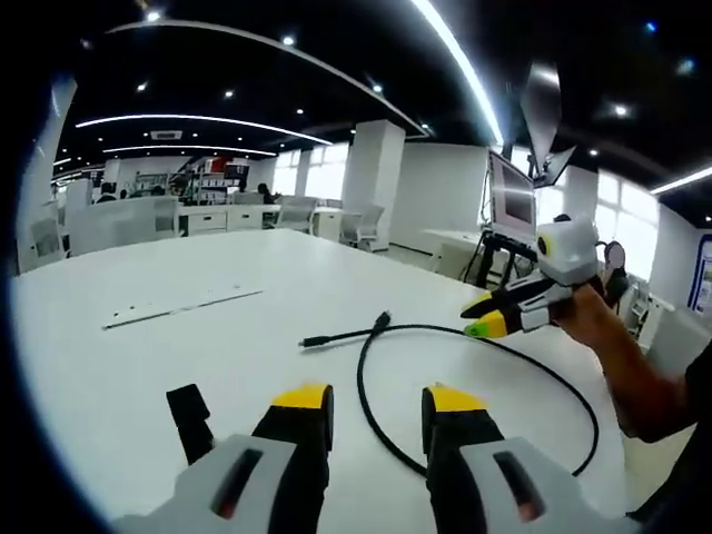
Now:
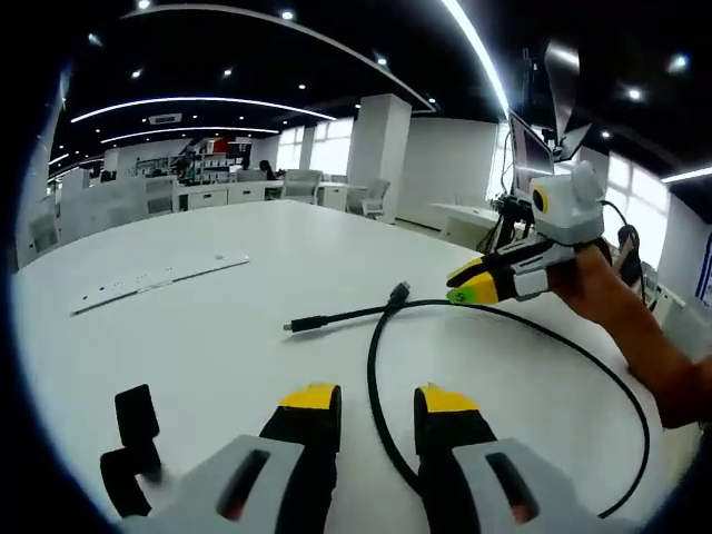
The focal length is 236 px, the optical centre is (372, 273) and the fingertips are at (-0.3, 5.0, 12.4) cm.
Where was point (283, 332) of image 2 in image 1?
[297, 347]
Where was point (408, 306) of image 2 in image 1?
[390, 329]
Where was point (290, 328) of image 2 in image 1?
[303, 344]
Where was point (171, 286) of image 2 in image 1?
[199, 309]
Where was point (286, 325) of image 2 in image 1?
[300, 342]
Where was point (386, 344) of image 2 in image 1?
[373, 359]
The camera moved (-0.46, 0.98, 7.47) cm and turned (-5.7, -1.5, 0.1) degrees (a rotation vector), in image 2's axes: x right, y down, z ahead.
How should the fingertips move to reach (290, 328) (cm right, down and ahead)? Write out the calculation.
Match in image 1: (303, 344)
Lens distortion: small
With the camera's turn undone = (303, 344) rotated by (5.7, 1.5, -0.1) degrees = (311, 319)
Parallax in x = 311 − 290 = 21 px
Pixels from centre = 311 − 372 = -61 px
Depth = (focal length × move right − pixels from centre × move ahead) / parallax = (236 × (-0.46) − (-61) × 7.47) / 21 = (-108.56 − (-455.67)) / 21 = 347.11 / 21 = 16.5 cm
Right of the camera ≈ -6.1 cm
Down from the camera ≈ 4.1 cm
From the fingertips = (right, down, depth) − fingertips = (-6.1, 4.1, 16.5) − (-0.3, 5.0, 12.4) = (-5.8, -0.9, 4.1) cm
Would closing now pinch that exact spot? no
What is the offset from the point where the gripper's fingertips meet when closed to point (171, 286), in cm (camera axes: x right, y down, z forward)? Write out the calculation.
Match in image 1: (199, 309)
Lens distortion: too large to triangulate
Depth ≈ 19.9 cm
Right of the camera ≈ -23.4 cm
Down from the camera ≈ 1.5 cm
From the fingertips = (right, down, depth) − fingertips = (-23.4, 1.5, 19.9) − (-0.3, 5.0, 12.4) = (-23.1, -3.5, 7.5) cm
Would closing now pinch that exact spot? no
